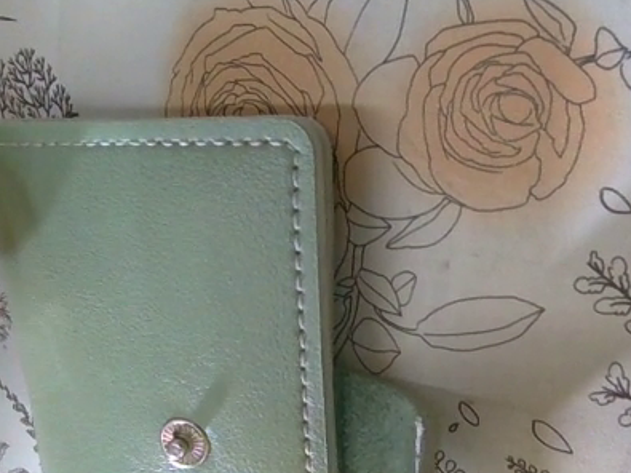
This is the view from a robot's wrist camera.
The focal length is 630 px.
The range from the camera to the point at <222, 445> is 110 mm.
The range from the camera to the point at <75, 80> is 130 mm.
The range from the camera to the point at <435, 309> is 96 mm.
